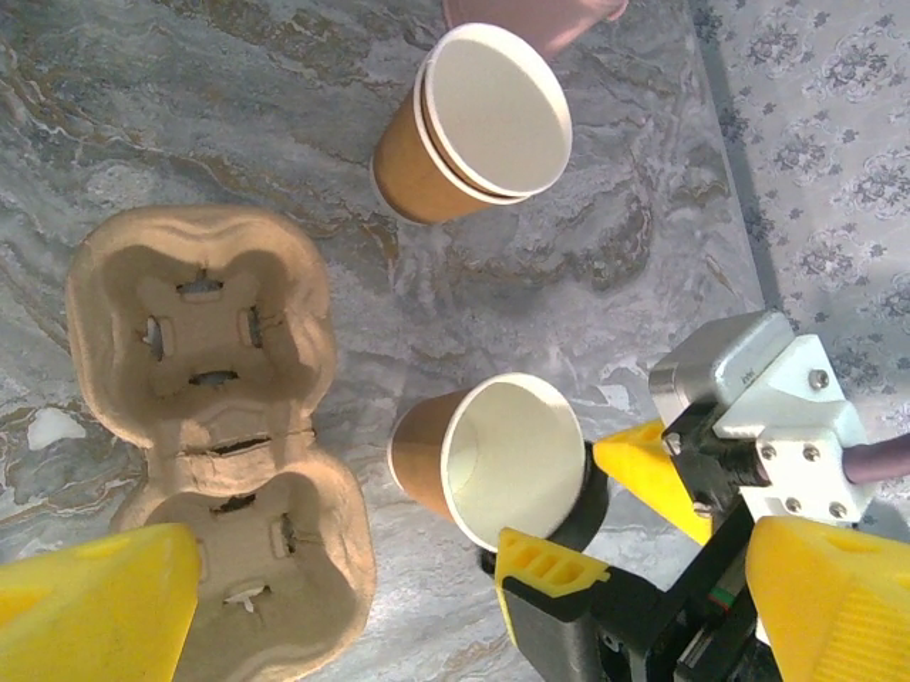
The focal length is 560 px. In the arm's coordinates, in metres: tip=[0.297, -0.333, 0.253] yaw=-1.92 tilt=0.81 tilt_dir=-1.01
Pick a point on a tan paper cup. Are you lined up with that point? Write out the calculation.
Tan paper cup: pixel (498, 107)
Where the gripper would land if it went straight down: (248, 480)
Error right in the image ≈ 0.102 m
Error up in the image ≈ 0.186 m
Image right, in the arm's axes = (cos(yaw), sin(yaw)) = (cos(-1.92), sin(-1.92)) = (-0.342, -0.940)
Image up, in the arm's axes = (-sin(yaw), cos(yaw)) = (0.940, -0.342)
Move = error right × image right + error up × image up = 0.102 × (-0.342, -0.940) + 0.186 × (0.940, -0.342) = (0.140, -0.159) m
New position = tip + move = (0.297, -0.333) + (0.140, -0.159) = (0.437, -0.492) m
Distance to move = √(0.140² + (-0.159)²) = 0.212 m
Lined up (within 0.02 m)? 0.212 ≥ 0.02, so no
